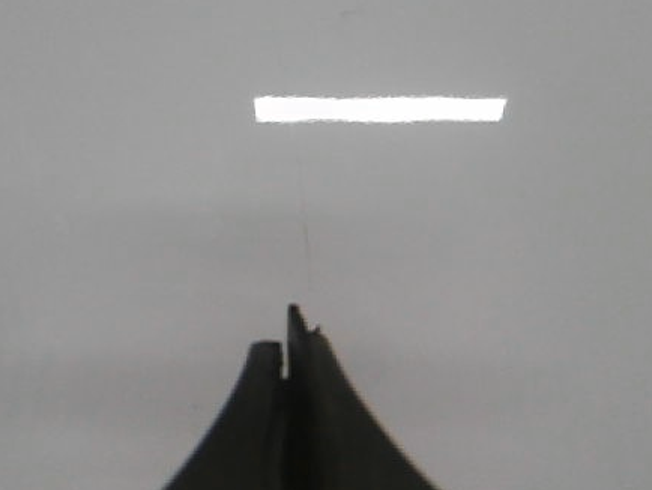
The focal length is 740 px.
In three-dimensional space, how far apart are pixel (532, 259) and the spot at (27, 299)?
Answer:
21.8 cm
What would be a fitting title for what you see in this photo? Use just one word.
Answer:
Blankness
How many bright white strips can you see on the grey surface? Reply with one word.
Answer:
One
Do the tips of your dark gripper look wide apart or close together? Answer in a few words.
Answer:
Close together
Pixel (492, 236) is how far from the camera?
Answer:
31.8 cm
